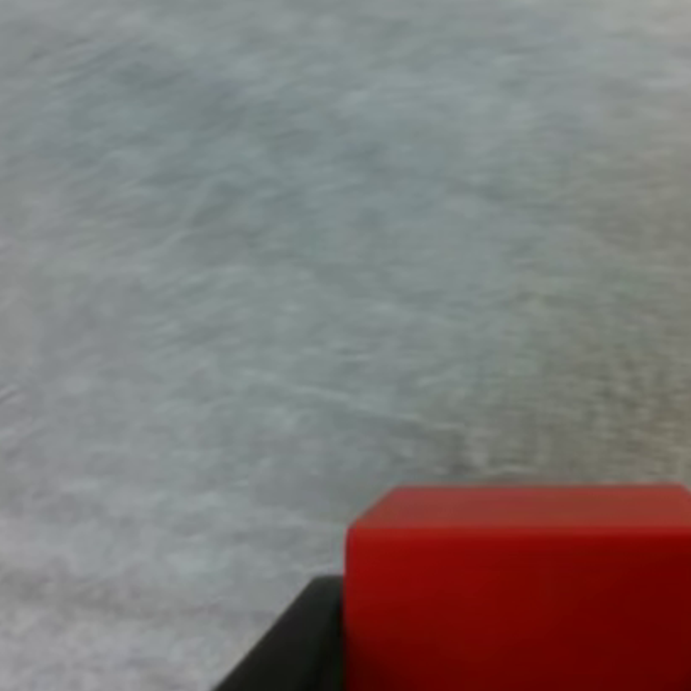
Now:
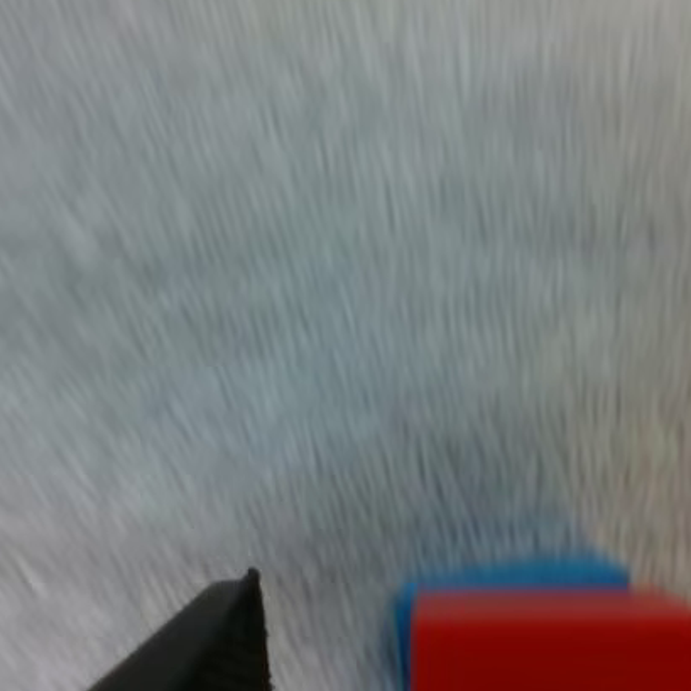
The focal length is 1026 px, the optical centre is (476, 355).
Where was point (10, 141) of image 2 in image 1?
[443, 369]
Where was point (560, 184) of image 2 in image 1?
out of view
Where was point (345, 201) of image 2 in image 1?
[644, 463]
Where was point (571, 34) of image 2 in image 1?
out of view
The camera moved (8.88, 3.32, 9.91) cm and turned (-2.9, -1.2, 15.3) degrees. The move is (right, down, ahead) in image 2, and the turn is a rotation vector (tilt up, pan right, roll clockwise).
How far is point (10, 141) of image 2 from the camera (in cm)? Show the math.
Same point in image 1: (443, 369)
Lens distortion: small
Without the rotation = (443, 369) rotated by (2.9, 1.2, -15.3) degrees = (462, 323)
Parallax in x = 462 - 10 = 452 px
Pixels from centre = 462 - 476 = -14 px
Depth = (focal length * move right - pixels from centre * move ahead) / parallax = (1026 * 8.88 - (-14) * 9.91) / 452 = (9110.88 - (-138.74)) / 452 = 9249.62 / 452 = 20.5 cm
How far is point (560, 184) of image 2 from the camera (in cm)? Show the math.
Same point in image 1: out of view, so can't triangulate
Depth ≈ 21.4 cm
